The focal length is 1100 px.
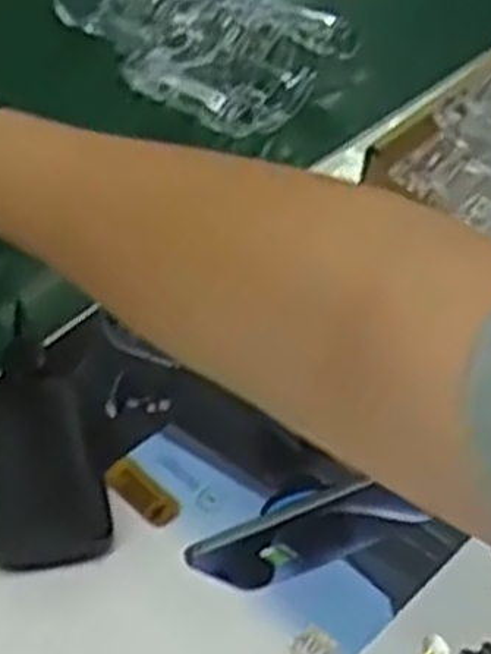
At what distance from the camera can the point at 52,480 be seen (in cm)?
50.0

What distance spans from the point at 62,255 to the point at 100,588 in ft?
0.49

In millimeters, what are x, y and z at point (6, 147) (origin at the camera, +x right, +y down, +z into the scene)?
(-98, -73, 446)

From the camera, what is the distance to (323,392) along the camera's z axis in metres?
0.36

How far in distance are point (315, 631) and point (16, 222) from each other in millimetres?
213

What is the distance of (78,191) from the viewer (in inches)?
16.42

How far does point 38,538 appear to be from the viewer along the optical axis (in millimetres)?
481

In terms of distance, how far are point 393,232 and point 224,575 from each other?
0.21 meters

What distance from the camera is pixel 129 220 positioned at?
39.3cm

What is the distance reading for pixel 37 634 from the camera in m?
0.46

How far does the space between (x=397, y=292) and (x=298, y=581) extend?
0.649ft

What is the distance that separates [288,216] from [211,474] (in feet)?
0.66

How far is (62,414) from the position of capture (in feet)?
1.70

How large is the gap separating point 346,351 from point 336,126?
42.0 centimetres

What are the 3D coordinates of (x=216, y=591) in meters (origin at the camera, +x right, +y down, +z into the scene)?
(-0.013, 0.115, 0.476)

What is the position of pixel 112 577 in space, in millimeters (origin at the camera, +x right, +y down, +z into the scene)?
(-58, 109, 476)

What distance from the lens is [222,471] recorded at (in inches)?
20.41

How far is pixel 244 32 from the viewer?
68.0 cm
